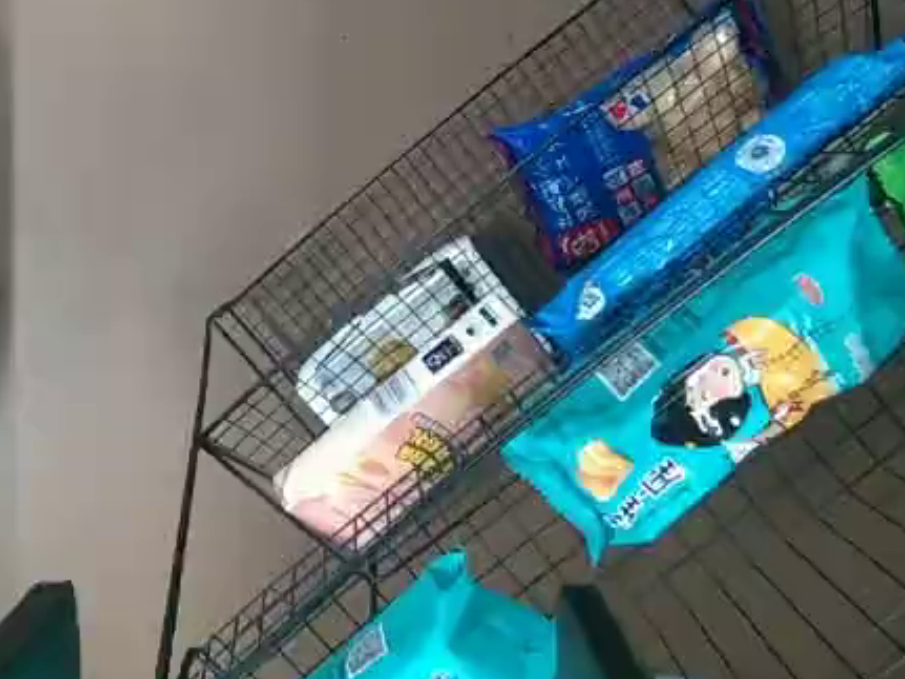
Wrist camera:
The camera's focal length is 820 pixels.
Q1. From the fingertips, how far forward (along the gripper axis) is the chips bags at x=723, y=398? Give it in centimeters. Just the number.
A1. 6.8

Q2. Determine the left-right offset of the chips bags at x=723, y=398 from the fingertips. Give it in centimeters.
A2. right by 10.5

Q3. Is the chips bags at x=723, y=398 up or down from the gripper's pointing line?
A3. up

